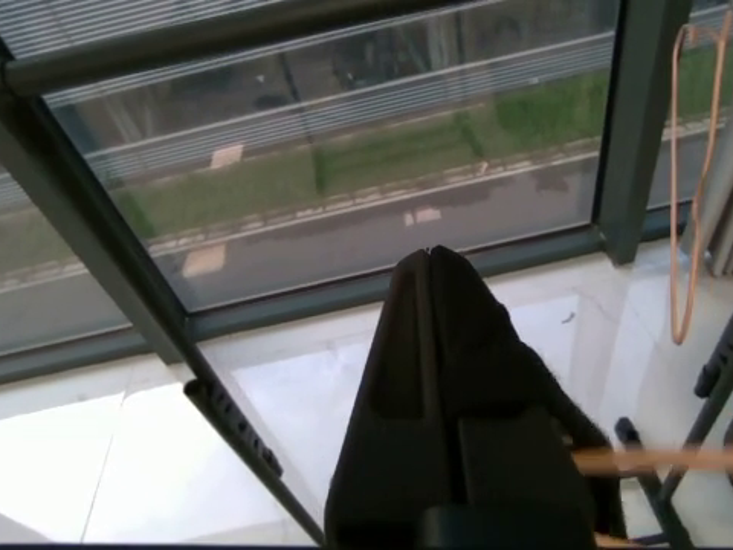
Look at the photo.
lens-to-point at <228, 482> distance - 1.34m
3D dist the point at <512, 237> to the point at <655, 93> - 0.61m
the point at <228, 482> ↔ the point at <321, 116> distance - 1.00m
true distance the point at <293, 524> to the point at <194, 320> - 0.78m
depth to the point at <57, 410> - 1.62m
